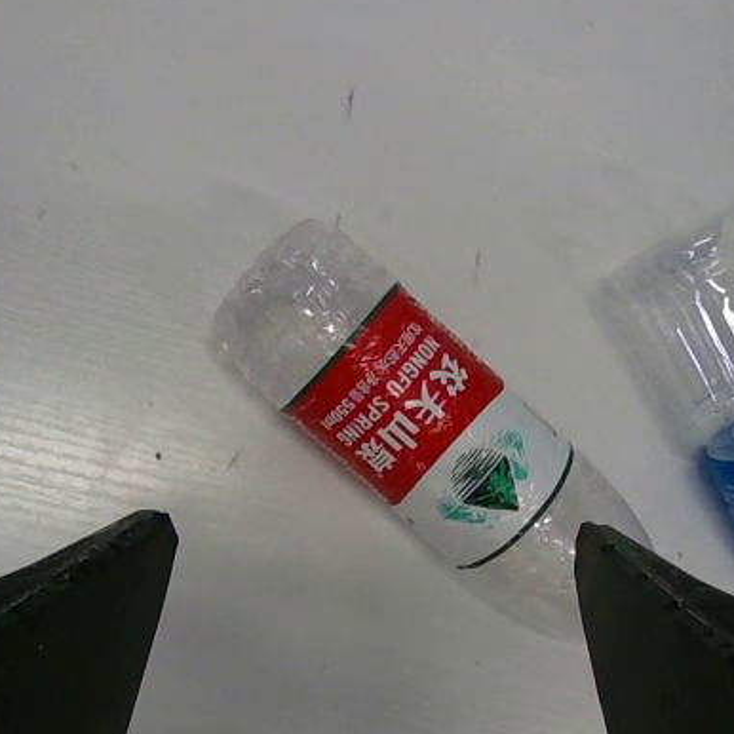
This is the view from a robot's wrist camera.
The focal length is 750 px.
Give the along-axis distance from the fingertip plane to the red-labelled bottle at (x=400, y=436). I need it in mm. 78
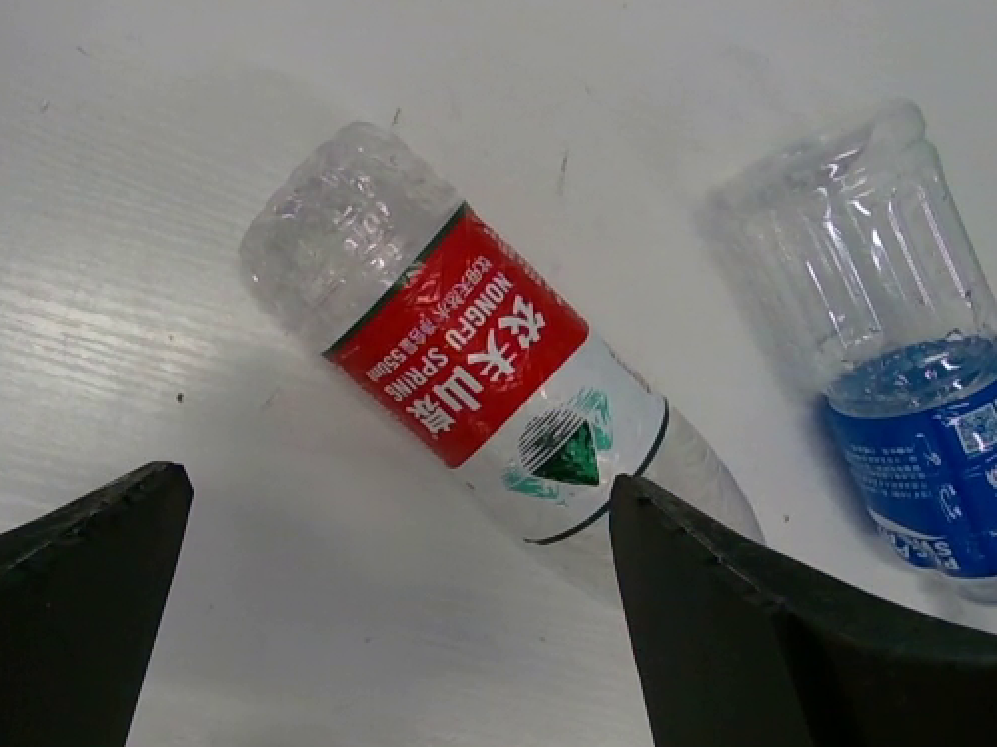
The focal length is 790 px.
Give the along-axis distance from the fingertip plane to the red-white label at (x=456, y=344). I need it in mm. 62
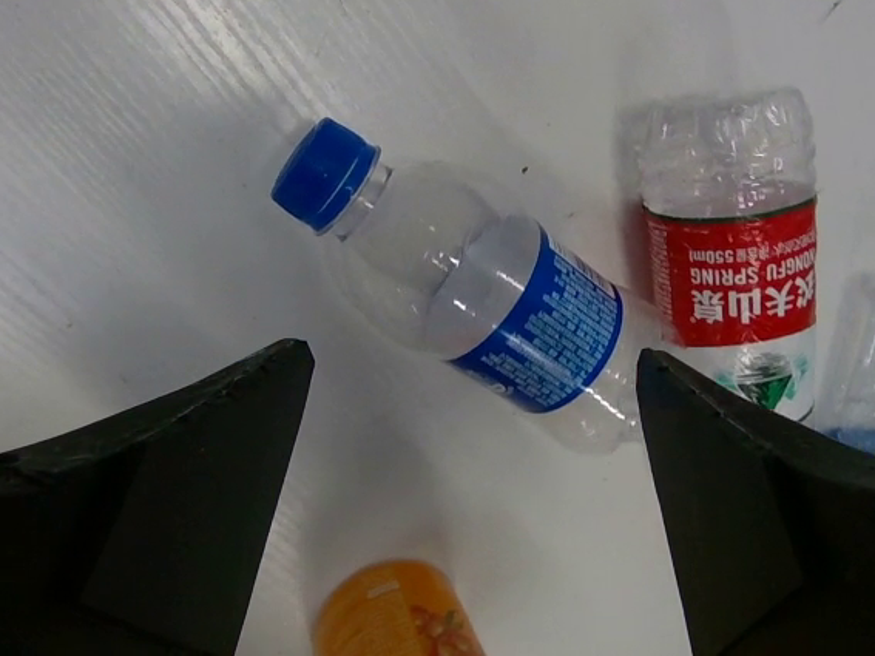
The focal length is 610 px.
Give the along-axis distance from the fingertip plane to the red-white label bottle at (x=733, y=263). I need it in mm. 61
